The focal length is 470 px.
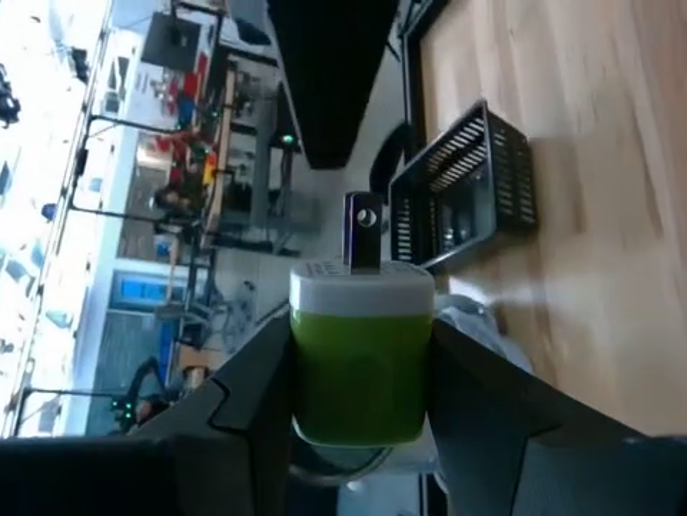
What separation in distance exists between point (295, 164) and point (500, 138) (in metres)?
3.430

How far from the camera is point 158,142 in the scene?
12.591 ft

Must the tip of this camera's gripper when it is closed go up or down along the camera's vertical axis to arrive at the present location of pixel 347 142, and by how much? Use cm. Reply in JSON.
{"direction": "up", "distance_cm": 5.1}

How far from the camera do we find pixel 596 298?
302 millimetres

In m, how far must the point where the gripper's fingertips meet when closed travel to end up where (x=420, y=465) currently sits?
0.232

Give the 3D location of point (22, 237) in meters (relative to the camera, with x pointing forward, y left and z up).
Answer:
(3.591, 2.576, 0.167)

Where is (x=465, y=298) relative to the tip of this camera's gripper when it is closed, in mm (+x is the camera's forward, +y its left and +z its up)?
(269, -92, -13)

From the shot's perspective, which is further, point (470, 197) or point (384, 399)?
point (470, 197)

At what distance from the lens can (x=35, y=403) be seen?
11.315 ft

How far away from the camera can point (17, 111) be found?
3.564m

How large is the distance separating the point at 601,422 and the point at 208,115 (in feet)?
12.746

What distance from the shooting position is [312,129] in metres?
0.123

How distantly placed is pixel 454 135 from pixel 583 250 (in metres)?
0.142

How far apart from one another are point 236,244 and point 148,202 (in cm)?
93.2

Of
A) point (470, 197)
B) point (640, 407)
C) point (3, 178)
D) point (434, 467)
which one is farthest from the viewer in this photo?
point (3, 178)

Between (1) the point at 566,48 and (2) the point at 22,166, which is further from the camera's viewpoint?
(2) the point at 22,166

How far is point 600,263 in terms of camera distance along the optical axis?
0.303m

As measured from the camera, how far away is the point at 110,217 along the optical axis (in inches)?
148.82

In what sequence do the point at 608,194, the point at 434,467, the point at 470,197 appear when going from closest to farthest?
the point at 608,194 → the point at 434,467 → the point at 470,197

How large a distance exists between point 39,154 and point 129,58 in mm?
1087

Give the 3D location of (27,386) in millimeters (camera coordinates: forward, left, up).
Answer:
(3481, 2461, -998)

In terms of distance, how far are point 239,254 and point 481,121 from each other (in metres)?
3.536

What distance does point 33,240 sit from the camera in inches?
142.99

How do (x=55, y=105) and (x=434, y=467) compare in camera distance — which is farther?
(x=55, y=105)

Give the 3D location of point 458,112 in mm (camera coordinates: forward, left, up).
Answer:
(479, -117, 149)

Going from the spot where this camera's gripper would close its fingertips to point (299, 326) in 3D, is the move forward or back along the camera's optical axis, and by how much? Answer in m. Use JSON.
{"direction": "back", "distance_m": 0.022}

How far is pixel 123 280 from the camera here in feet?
12.214
